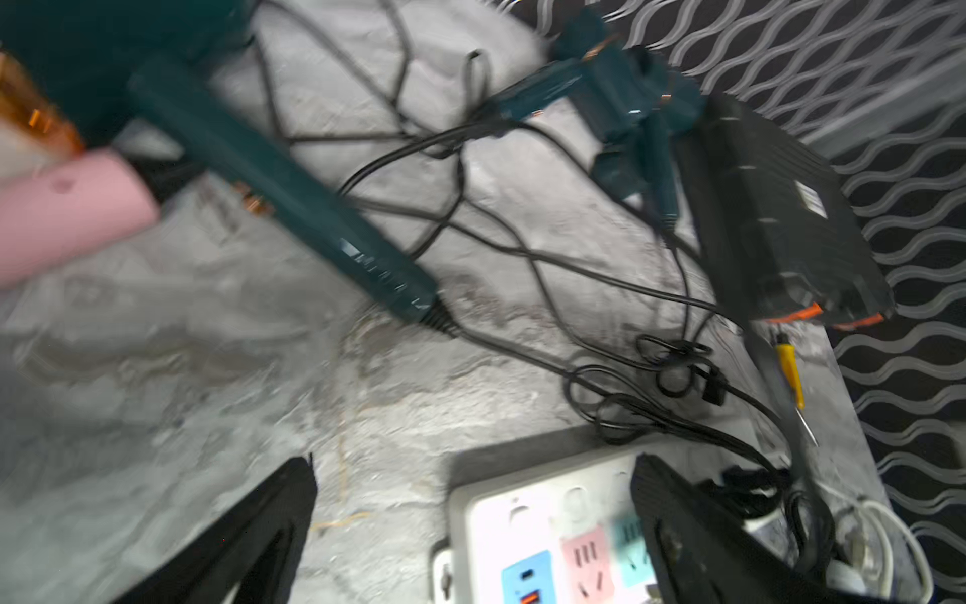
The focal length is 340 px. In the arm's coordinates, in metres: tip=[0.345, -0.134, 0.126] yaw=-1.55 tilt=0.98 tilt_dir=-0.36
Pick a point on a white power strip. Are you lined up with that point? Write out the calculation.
White power strip: pixel (545, 527)
Where the gripper would land if lowered straight down: (375, 460)
Gap right in the picture ≈ 0.089 m
Gap up in the picture ≈ -0.033 m
Picture right, in the arm's axes = (cos(yaw), sin(yaw)) = (cos(-1.55), sin(-1.55)) = (0.021, -1.000)
Picture up, in the arm's axes = (-sin(yaw), cos(yaw)) = (1.000, 0.021)
Move = gap right × picture right + gap up × picture up = 0.089 × (0.021, -1.000) + (-0.033) × (1.000, 0.021) = (-0.031, -0.090) m
Goal = tip + move = (0.345, -0.134) + (-0.031, -0.090) = (0.314, -0.224) m
Distance to move = √((-0.031)² + (-0.090)²) = 0.095 m
Lined up (within 0.02 m)? 0.095 ≥ 0.02, so no
